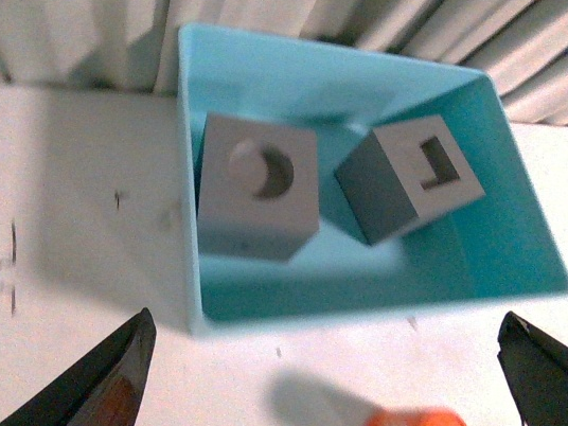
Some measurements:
Q: Which way is the blue box located at (472, 263), left or right of the gripper jaws?
A: The answer is right.
Q: Give me the fingertip distance to the cube located at (408, 174).
A: roughly 26.5 cm
Q: Moving forward 15 cm along where it's aimed, does the hand stay short of the blue box located at (472, 263)?
A: yes
